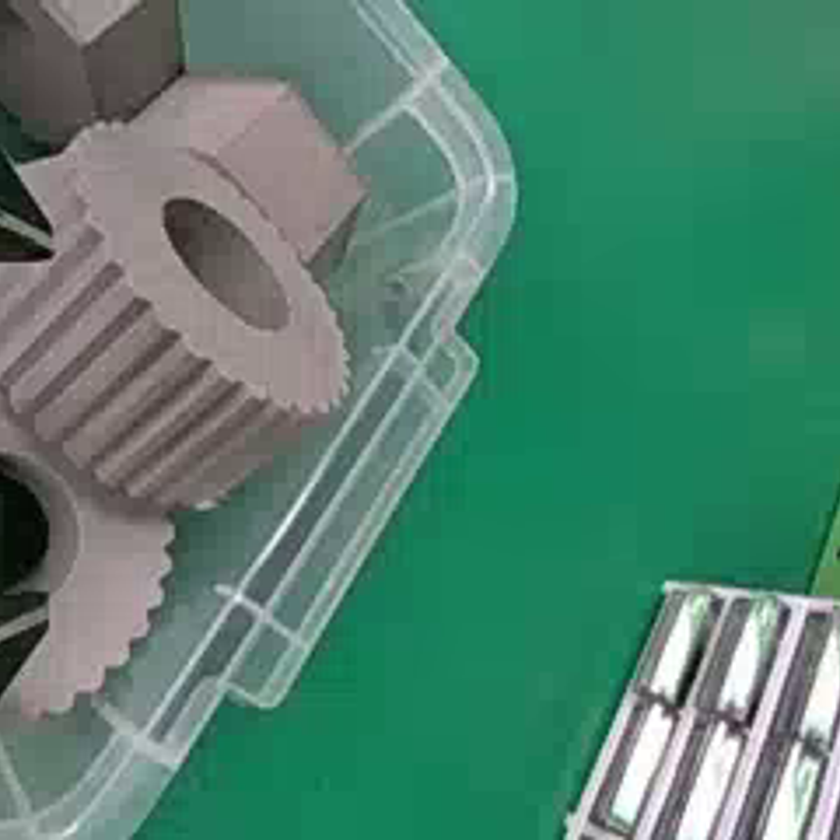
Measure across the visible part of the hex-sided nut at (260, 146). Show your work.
Physical span ≈ 8.5 cm
Endpoints: (178, 82), (351, 218)
Span in pixels = √((351 - 178)² + (218 - 82)²) = 220 px
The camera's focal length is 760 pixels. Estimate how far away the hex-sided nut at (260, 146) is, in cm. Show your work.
Distance = focal length × physical span / span in pixels = 760 × 8.5 / 220 = 29.4 cm
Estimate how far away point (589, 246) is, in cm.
50.0
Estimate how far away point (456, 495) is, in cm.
42.7
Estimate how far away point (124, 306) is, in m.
0.182
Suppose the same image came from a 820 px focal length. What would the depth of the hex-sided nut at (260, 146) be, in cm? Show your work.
Distance = focal length × physical span / span in pixels = 820 × 8.5 / 220 = 31.7 cm
